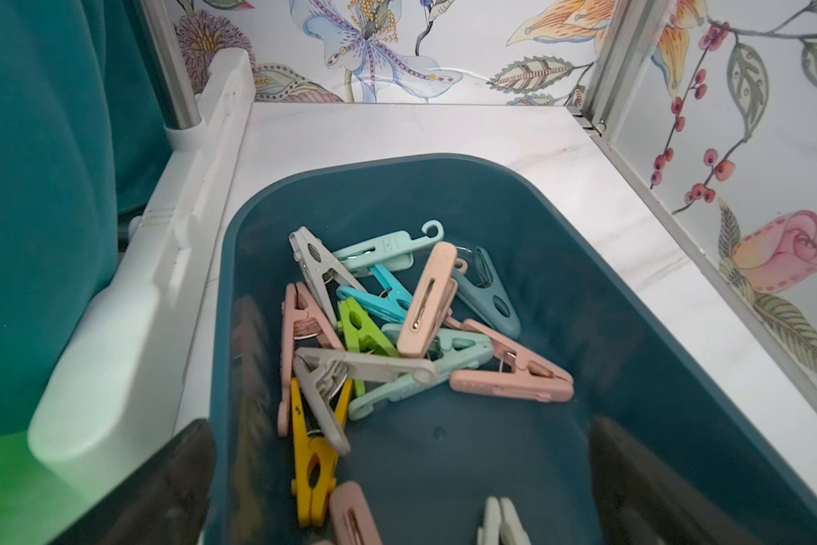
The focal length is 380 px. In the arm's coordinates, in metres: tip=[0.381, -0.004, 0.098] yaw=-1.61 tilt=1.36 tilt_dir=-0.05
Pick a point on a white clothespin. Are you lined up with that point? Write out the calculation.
White clothespin: at (501, 528)
Where the gripper would land, going straight down: (392, 541)
Offset right in the image: about 0.041 m
Offset up in the image: about 0.004 m
Image right, in the arm's axes = (cos(yaw), sin(yaw)) = (cos(-1.61), sin(-1.61)) = (-0.039, -0.999)
Image up, in the arm's axes = (-sin(yaw), cos(yaw)) = (0.999, -0.039)
Move = offset right * image right + offset up * image up = 0.041 * (-0.039, -0.999) + 0.004 * (0.999, -0.039) = (0.002, -0.041) m
New position = tip + move = (0.381, -0.004) + (0.002, -0.041) = (0.383, -0.045) m
Length of the move = sqrt(0.002^2 + (-0.041)^2) = 0.041 m
Lined up (within 0.02 m)? 0.041 >= 0.02, so no
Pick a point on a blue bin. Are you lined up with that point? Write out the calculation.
Blue bin: at (444, 449)
Where the gripper would land, going straight down: (392, 541)
Offset right in the image: about 0.023 m
Offset up in the image: about 0.031 m
Image right, in the arm's axes = (cos(yaw), sin(yaw)) = (cos(-1.61), sin(-1.61)) = (-0.039, -0.999)
Image up, in the arm's axes = (-sin(yaw), cos(yaw)) = (0.999, -0.039)
Move = offset right * image right + offset up * image up = 0.023 * (-0.039, -0.999) + 0.031 * (0.999, -0.039) = (0.030, -0.024) m
New position = tip + move = (0.381, -0.004) + (0.030, -0.024) = (0.411, -0.028) m
Length of the move = sqrt(0.030^2 + (-0.024)^2) = 0.038 m
Lined up (within 0.02 m)? 0.038 >= 0.02, so no
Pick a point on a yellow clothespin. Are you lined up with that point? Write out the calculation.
Yellow clothespin: at (316, 452)
Where the gripper would land, going straight down: (392, 541)
Offset right in the image: about -0.032 m
Offset up in the image: about 0.026 m
Image right, in the arm's axes = (cos(yaw), sin(yaw)) = (cos(-1.61), sin(-1.61)) = (-0.039, -0.999)
Image up, in the arm's axes = (-sin(yaw), cos(yaw)) = (0.999, -0.039)
Move = offset right * image right + offset up * image up = -0.032 * (-0.039, -0.999) + 0.026 * (0.999, -0.039) = (0.027, 0.031) m
New position = tip + move = (0.381, -0.004) + (0.027, 0.031) = (0.408, 0.027) m
Length of the move = sqrt(0.027^2 + 0.031^2) = 0.041 m
Lined up (within 0.02 m)? 0.041 >= 0.02, so no
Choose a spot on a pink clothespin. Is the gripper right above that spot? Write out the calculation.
Pink clothespin: at (535, 378)
Where the gripper would land, going straight down: (392, 541)
Offset right in the image: about 0.068 m
Offset up in the image: about 0.059 m
Image right, in the arm's axes = (cos(yaw), sin(yaw)) = (cos(-1.61), sin(-1.61)) = (-0.039, -0.999)
Image up, in the arm's axes = (-sin(yaw), cos(yaw)) = (0.999, -0.039)
Move = offset right * image right + offset up * image up = 0.068 * (-0.039, -0.999) + 0.059 * (0.999, -0.039) = (0.056, -0.070) m
New position = tip + move = (0.381, -0.004) + (0.056, -0.070) = (0.437, -0.074) m
Length of the move = sqrt(0.056^2 + (-0.070)^2) = 0.090 m
Lined up (within 0.02 m)? 0.090 >= 0.02, so no
